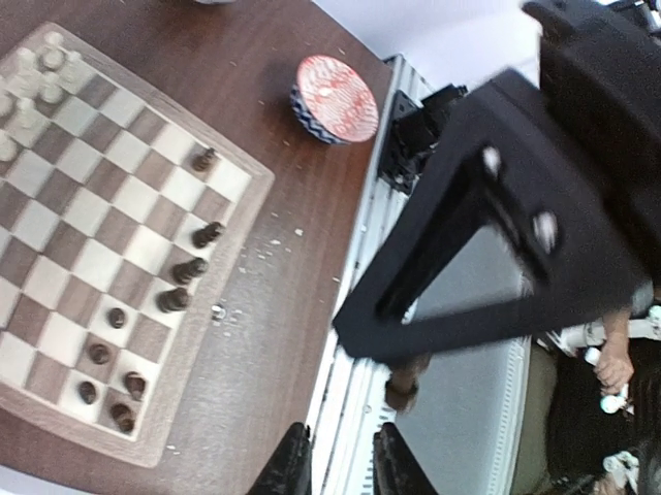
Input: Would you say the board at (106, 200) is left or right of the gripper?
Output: left
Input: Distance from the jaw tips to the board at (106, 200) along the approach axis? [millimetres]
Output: 157 millimetres
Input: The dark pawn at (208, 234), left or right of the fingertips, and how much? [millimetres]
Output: left: 101 millimetres
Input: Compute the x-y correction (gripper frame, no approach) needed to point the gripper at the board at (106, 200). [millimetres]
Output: left: 182 millimetres and up: 34 millimetres
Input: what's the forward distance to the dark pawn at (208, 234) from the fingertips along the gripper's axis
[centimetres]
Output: 16.7 centimetres
